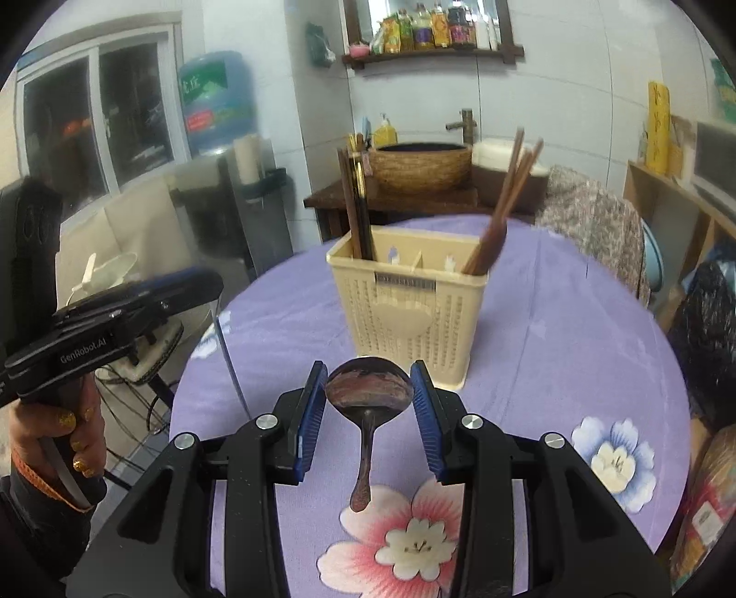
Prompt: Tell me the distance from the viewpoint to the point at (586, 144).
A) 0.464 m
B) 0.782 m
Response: B

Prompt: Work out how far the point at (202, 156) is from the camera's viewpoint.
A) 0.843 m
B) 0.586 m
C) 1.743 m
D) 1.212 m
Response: A

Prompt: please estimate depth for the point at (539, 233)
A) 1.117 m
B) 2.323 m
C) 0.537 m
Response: C

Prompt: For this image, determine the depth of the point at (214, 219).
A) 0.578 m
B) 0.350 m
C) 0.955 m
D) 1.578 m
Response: C

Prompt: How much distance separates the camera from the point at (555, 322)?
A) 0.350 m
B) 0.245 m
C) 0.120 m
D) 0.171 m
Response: A

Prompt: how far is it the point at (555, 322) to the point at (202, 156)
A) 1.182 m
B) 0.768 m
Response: A

